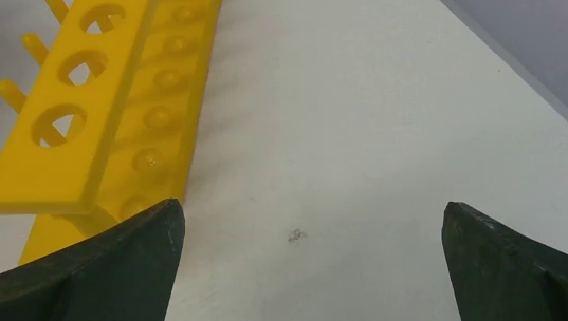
Q1. Could you estimate how far point (419, 39) is from the camera? Reply in plain English.
A1. It's about 0.324 m away.

Q2. Quick one: depth of point (305, 253)? Reply in plain English.
A2. It's about 0.247 m away.

Q3. what is distance between point (288, 21) and point (432, 315)
Reply in plain English.
A3. The distance is about 0.233 m.

